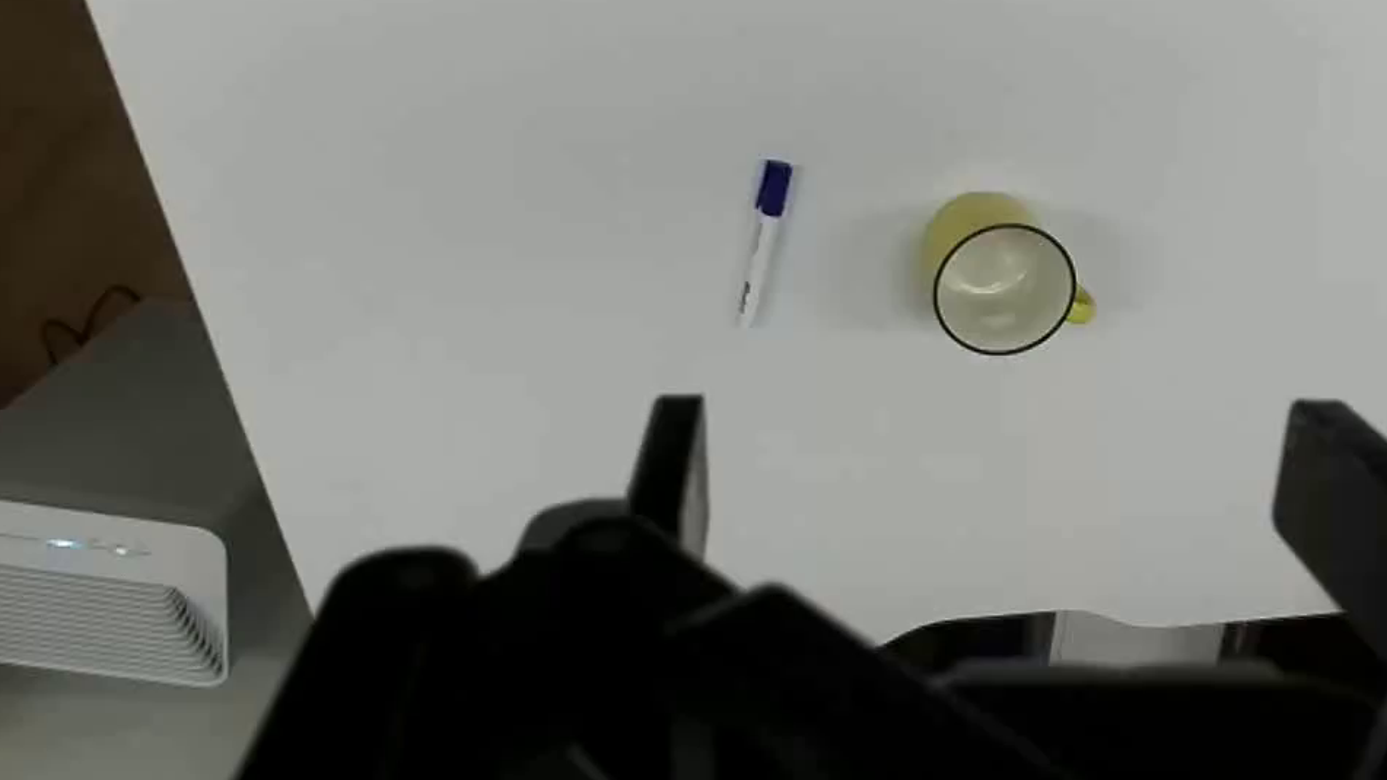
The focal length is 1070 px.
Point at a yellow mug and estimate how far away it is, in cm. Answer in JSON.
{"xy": [998, 263], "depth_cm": 79.4}
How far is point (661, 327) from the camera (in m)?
0.818
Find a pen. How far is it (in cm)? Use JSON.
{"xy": [776, 175], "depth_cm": 75.8}
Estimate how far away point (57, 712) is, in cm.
129.0
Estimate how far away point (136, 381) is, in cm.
138.1
